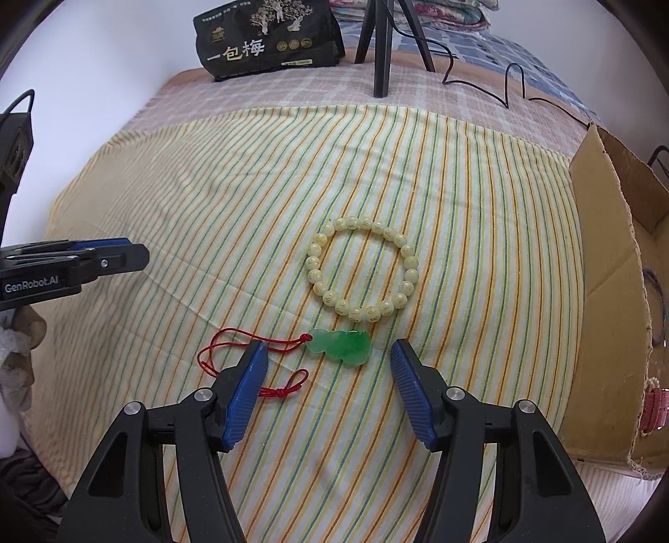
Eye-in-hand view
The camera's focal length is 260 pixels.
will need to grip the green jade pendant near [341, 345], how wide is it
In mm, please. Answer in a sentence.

The real width of the green jade pendant near [341, 345] is roughly 14 mm.

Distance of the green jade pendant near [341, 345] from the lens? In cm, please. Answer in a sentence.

The green jade pendant near [341, 345] is at a depth of 11.7 cm.

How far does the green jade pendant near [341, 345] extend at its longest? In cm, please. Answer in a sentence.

A ruler laid along the green jade pendant near [341, 345] would read about 3.1 cm.

